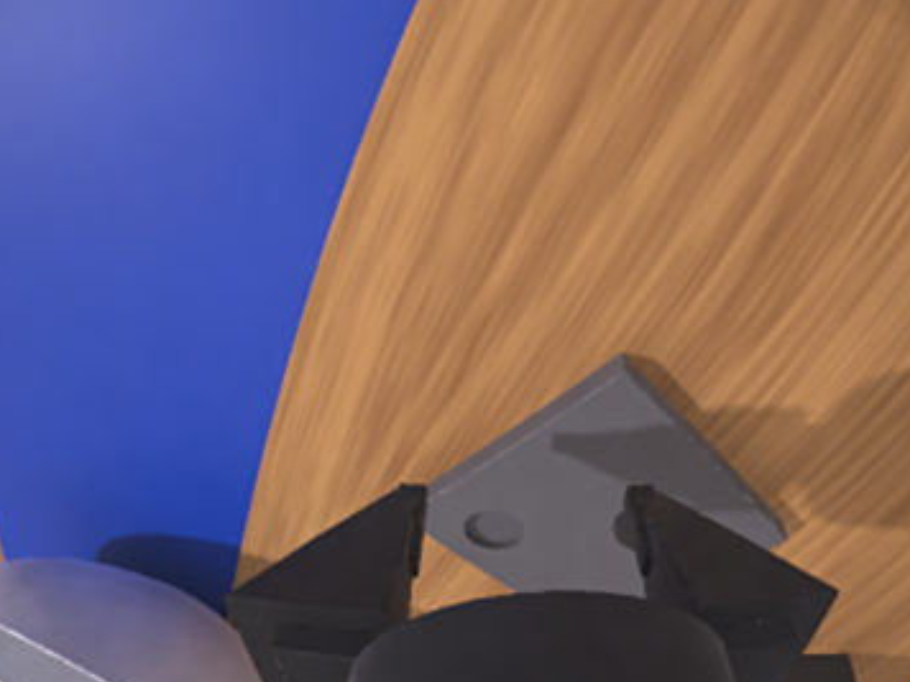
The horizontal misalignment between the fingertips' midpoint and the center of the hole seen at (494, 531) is 5 cm.
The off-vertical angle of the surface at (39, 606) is 11 degrees.
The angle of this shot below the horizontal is 56 degrees.
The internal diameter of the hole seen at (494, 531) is 2 cm.
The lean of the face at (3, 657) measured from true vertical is 10 degrees.
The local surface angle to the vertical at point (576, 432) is 90 degrees.
